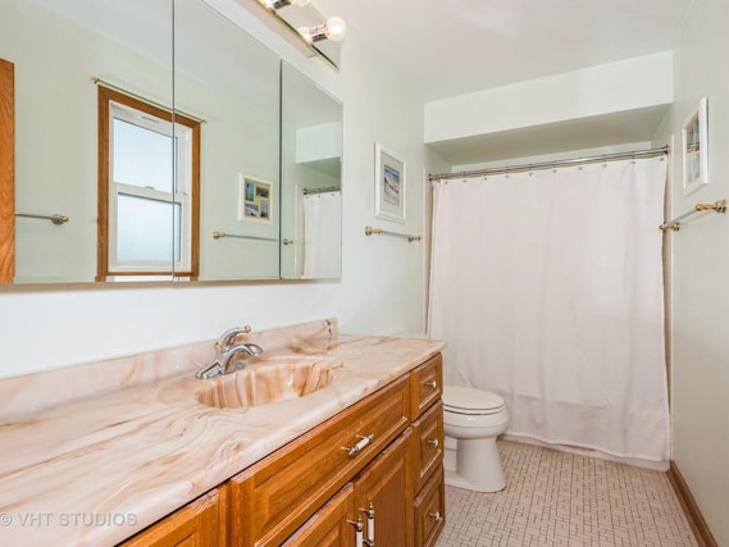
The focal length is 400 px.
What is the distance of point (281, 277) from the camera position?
1548 mm

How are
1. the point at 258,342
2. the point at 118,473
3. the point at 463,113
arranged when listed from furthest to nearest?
the point at 463,113 → the point at 258,342 → the point at 118,473

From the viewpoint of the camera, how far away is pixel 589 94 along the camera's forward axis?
2.34 metres

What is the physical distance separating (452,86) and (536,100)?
518mm

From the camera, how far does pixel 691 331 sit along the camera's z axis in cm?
186

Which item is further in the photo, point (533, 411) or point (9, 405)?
point (533, 411)

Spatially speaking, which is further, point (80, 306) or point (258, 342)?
point (258, 342)

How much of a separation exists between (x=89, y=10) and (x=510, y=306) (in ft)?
8.22

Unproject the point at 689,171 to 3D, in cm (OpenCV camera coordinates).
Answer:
(151, -47, 186)

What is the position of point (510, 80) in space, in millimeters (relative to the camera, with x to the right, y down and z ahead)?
(905, -1199, 2490)

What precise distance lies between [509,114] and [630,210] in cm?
93

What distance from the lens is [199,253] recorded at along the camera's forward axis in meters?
1.22

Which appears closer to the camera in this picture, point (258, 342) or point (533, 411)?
point (258, 342)

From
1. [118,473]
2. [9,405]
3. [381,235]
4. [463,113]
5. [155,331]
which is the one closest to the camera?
[118,473]

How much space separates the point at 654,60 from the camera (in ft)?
7.17

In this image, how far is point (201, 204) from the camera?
1240 millimetres

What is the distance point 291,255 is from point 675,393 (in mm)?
2152

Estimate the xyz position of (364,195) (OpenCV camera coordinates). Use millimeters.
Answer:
(0, -405, 2080)

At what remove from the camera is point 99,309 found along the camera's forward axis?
969 millimetres

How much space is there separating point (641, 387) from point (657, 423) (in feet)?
0.67

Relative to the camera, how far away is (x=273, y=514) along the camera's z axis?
28.4 inches

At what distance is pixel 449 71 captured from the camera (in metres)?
2.38

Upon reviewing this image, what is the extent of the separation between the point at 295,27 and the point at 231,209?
796mm
